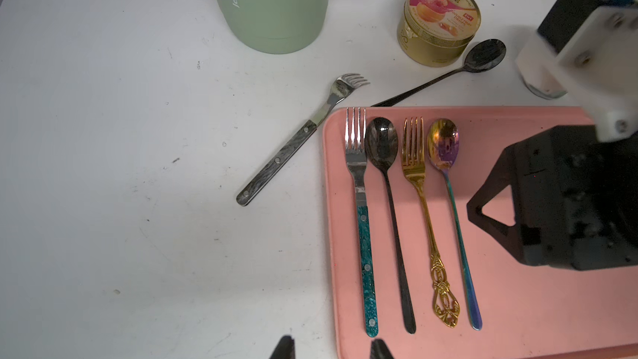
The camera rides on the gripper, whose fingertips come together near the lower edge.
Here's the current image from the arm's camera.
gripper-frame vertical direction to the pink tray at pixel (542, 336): down
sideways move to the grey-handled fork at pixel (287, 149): left 2.0 inches
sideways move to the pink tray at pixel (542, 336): right 8.1 inches
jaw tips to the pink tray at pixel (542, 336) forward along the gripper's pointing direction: 4.1 inches
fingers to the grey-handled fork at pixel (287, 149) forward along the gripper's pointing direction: 8.0 inches
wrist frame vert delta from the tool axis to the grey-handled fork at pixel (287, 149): up 0.7 inches
